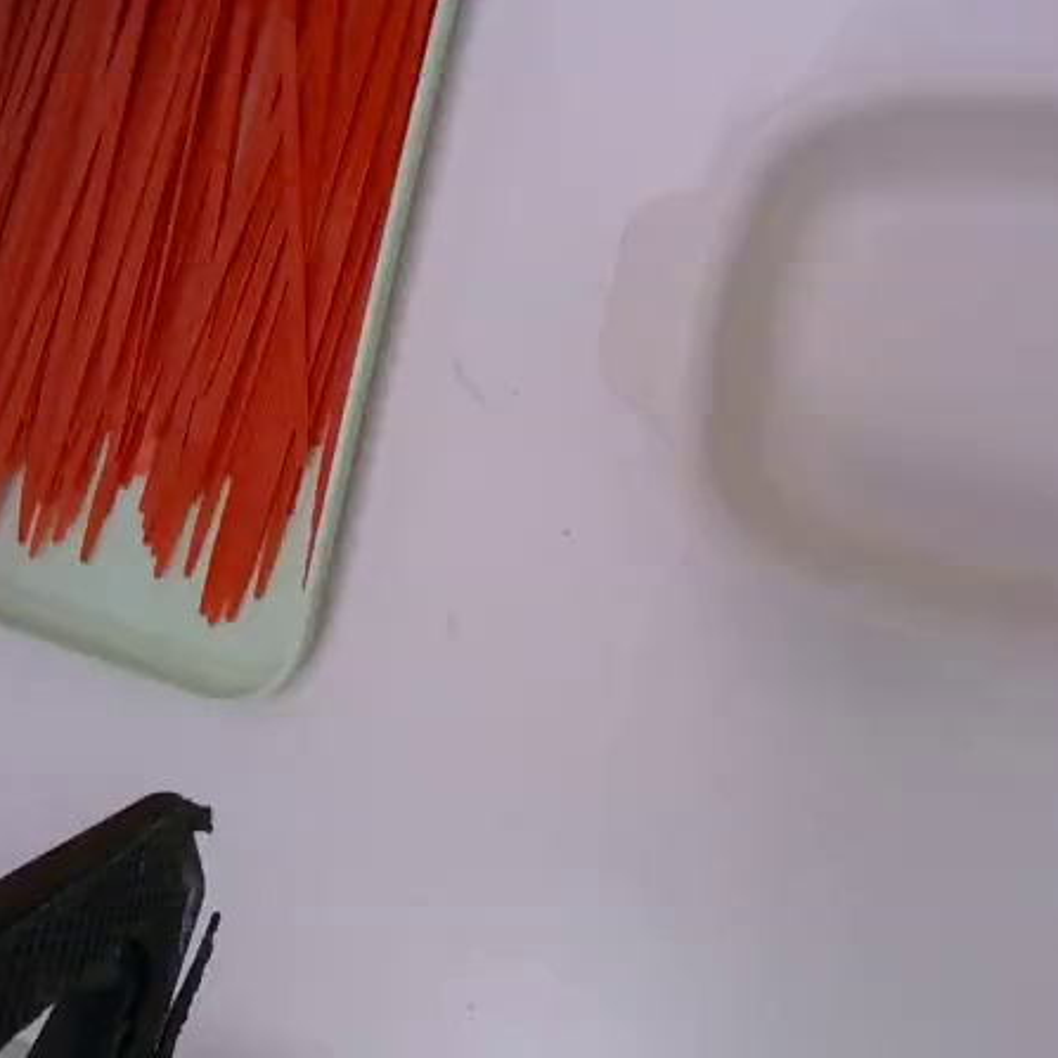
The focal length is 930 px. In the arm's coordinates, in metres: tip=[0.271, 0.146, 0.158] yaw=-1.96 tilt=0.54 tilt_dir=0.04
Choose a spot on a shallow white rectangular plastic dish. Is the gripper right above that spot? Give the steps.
Shallow white rectangular plastic dish: pixel (107, 609)
Where the gripper would land: (802, 633)
Error right in the image: about -0.253 m
Error up in the image: about 0.004 m
Image right, in the arm's axes = (cos(yaw), sin(yaw)) = (cos(-1.96), sin(-1.96)) = (-0.379, -0.925)
Image up, in the arm's axes = (-sin(yaw), cos(yaw)) = (0.925, -0.379)
Move = error right * image right + error up * image up = -0.253 * (-0.379, -0.925) + 0.004 * (0.925, -0.379) = (0.100, 0.233) m
Goal = tip + move = (0.271, 0.146) + (0.100, 0.233) = (0.371, 0.379) m
Distance to move = sqrt(0.100^2 + 0.233^2) = 0.254 m
Lined up (within 0.02 m)? 0.254 >= 0.02, so no
